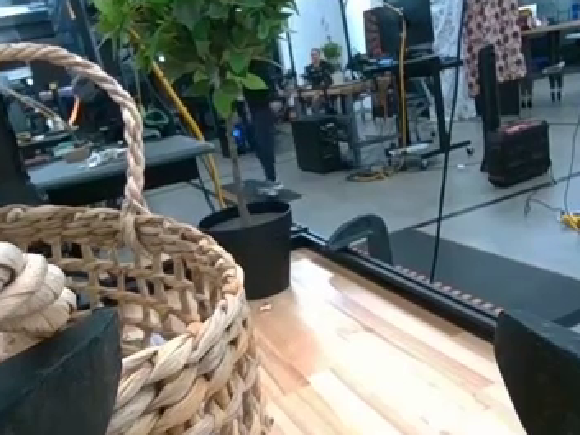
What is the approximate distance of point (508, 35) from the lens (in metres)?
4.41

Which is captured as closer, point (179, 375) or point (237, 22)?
point (179, 375)

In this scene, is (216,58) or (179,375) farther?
(216,58)

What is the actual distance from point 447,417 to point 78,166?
1098 mm

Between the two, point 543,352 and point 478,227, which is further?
point 478,227

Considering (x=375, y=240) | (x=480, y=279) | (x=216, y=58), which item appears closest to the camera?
(x=216, y=58)

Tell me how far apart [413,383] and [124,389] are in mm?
314

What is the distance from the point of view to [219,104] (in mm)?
642

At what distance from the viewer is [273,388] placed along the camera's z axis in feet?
1.47

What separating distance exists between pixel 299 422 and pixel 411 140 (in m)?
5.57

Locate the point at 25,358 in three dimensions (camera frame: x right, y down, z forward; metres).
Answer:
(-0.041, 0.022, 0.079)

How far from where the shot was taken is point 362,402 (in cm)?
40.7

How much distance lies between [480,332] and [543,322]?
0.40 m

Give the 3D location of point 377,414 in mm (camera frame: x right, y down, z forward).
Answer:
(64, 145, 390)

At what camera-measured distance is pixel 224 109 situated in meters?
0.64

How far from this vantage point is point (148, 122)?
171.6 cm

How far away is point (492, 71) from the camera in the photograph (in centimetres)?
450.1

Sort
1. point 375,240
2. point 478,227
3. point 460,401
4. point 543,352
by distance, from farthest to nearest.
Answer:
1. point 478,227
2. point 375,240
3. point 460,401
4. point 543,352

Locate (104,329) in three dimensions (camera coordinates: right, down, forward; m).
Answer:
(-0.033, 0.020, 0.094)

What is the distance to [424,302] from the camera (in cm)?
54.1

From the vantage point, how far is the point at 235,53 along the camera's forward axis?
1.965ft

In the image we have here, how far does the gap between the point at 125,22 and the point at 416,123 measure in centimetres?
543.4

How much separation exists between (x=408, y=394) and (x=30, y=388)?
377mm
